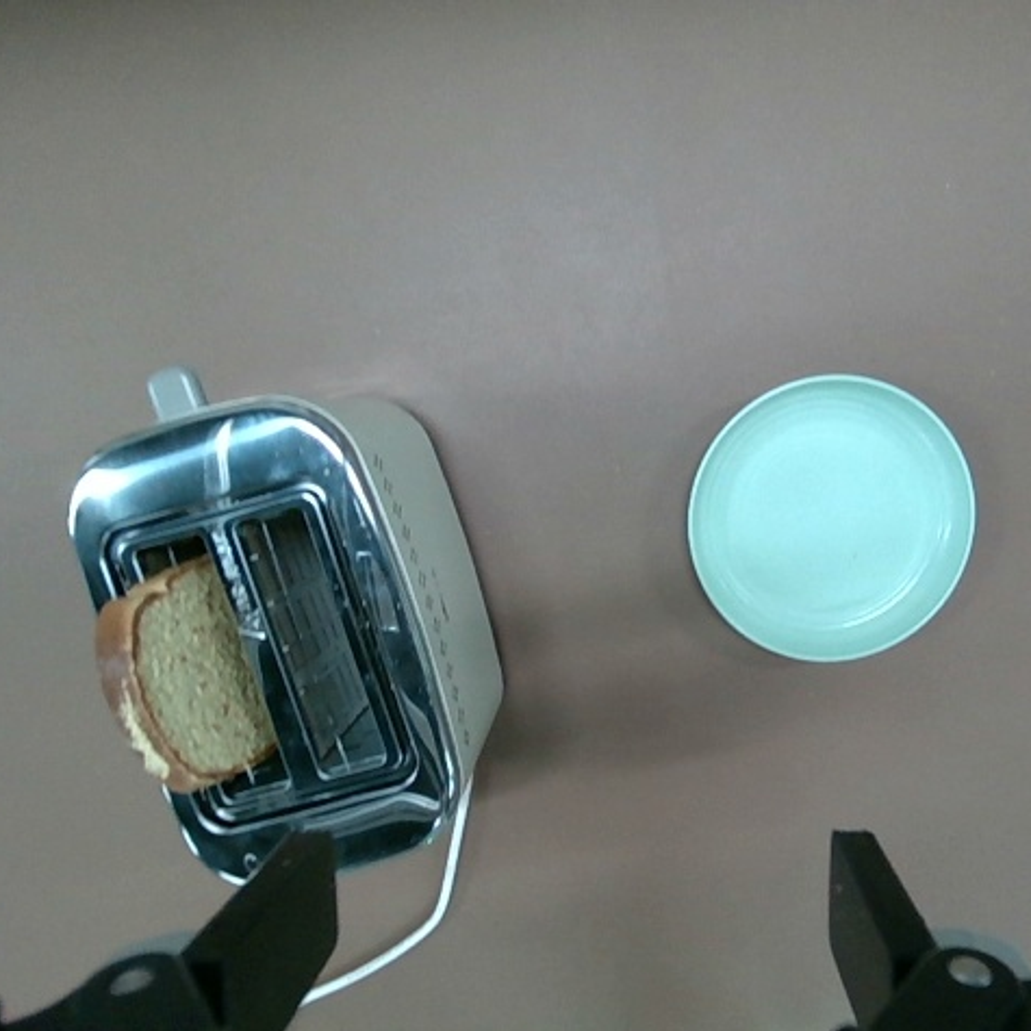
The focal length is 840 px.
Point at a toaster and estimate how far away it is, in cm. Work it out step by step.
Location: (320, 511)
Edges: (225, 405), (372, 859)
Size in pixels = √((372 − 225)² + (859 − 405)²) = 477 px
Real size ≈ 24.3 cm
Depth = focal length × real size ÷ size in pixels = 840 × 24.3 ÷ 477 = 42.8 cm
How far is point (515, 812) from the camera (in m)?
0.63
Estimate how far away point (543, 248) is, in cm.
56.6
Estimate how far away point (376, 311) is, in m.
0.57
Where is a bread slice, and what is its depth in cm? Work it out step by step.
Location: (181, 684)
Edges: (143, 582), (216, 782)
Size in pixels = √((216 − 143)² + (782 − 582)²) = 213 px
Real size ≈ 10.2 cm
Depth = focal length × real size ÷ size in pixels = 840 × 10.2 ÷ 213 = 40.2 cm
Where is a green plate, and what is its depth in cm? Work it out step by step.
Location: (832, 500)
Edges: (689, 518), (973, 518)
Size in pixels = 973 − 689 = 284 px
Real size ≈ 19.7 cm
Depth = focal length × real size ÷ size in pixels = 840 × 19.7 ÷ 284 = 58.3 cm
